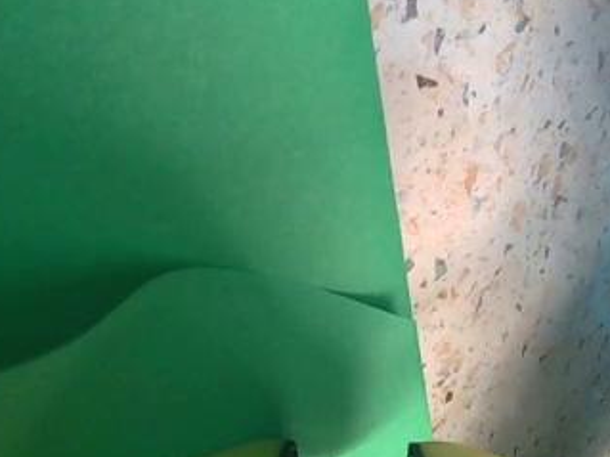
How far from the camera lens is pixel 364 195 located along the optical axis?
0.087m

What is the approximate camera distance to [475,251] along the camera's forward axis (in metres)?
0.112

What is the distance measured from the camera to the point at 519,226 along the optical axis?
0.119m

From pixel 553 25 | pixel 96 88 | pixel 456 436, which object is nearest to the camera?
pixel 96 88

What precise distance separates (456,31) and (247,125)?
0.035 metres

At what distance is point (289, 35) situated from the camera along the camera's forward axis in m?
0.072

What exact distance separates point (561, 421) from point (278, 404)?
9.5cm

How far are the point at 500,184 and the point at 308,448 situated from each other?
0.157 ft

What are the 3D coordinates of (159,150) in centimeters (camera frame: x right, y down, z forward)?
(-1.3, -0.7, 6.6)

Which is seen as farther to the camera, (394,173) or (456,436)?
(456,436)

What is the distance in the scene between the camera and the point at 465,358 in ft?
0.395

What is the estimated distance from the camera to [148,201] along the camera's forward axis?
67mm

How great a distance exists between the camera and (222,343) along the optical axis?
78 millimetres

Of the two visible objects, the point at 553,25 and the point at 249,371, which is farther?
the point at 553,25

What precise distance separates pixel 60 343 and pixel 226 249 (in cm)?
1.8

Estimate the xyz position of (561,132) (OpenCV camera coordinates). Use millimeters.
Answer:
(42, -16, 119)

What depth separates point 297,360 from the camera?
0.284 ft

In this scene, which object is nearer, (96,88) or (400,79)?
(96,88)

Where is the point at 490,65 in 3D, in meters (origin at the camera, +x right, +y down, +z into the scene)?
(0.025, -0.022, 0.100)

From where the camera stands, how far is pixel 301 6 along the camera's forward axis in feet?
0.234

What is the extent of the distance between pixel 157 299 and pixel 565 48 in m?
0.075

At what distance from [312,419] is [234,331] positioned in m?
0.021

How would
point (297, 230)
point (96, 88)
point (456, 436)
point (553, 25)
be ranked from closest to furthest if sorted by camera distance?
1. point (96, 88)
2. point (297, 230)
3. point (553, 25)
4. point (456, 436)
